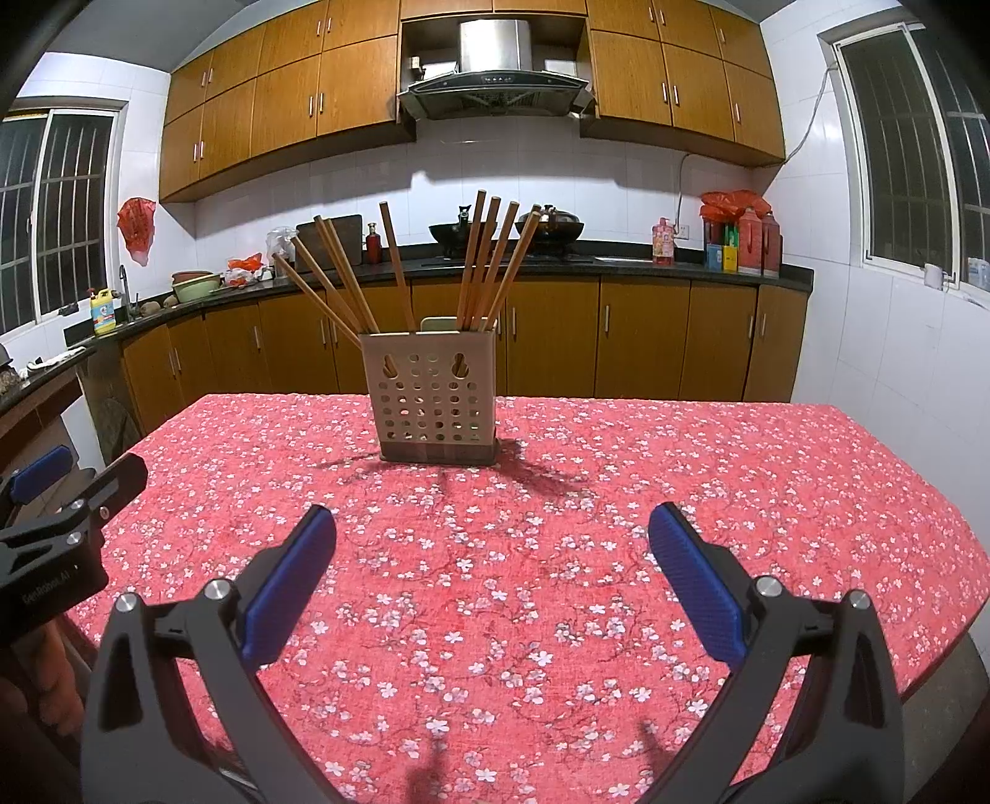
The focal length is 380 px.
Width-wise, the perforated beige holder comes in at 13 cm.
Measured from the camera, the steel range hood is 119 cm away.
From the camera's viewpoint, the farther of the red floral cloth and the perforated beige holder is the perforated beige holder.
